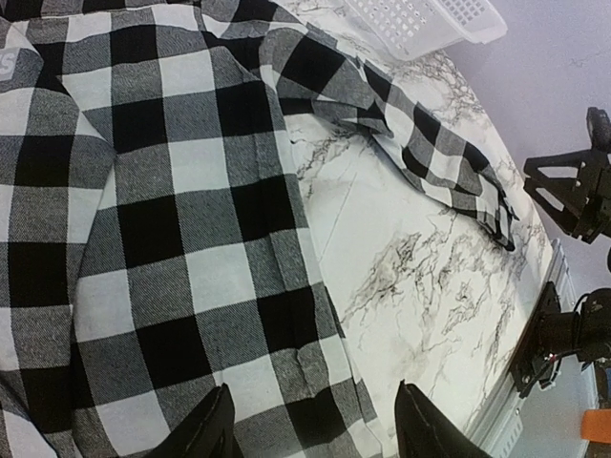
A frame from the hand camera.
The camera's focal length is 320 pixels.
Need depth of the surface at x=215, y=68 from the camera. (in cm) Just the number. 22.0
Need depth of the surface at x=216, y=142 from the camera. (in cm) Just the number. 21.8
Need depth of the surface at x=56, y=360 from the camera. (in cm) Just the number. 13.1
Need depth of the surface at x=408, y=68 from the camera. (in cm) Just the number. 36.7
